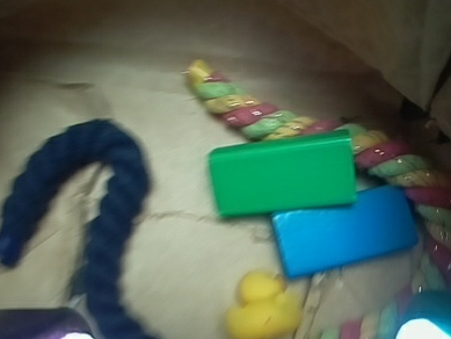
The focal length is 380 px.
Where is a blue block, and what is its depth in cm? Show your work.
Location: (319, 239)
Endpoints: (279, 247), (411, 213)
Size in pixels = √((411 − 279)² + (247 − 213)²) = 136 px
True size ≈ 6.4 cm
Depth = focal length × true size ÷ size in pixels = 380 × 6.4 ÷ 136 = 17.9 cm
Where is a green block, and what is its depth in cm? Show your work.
Location: (303, 172)
Endpoints: (213, 185), (354, 165)
Size in pixels = √((354 − 213)² + (185 − 165)²) = 142 px
True size ≈ 6.4 cm
Depth = focal length × true size ÷ size in pixels = 380 × 6.4 ÷ 142 = 17.1 cm
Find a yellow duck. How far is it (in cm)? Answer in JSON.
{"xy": [277, 309], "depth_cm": 17.1}
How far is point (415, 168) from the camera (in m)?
0.173
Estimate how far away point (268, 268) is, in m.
0.185
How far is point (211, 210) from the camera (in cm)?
18.9
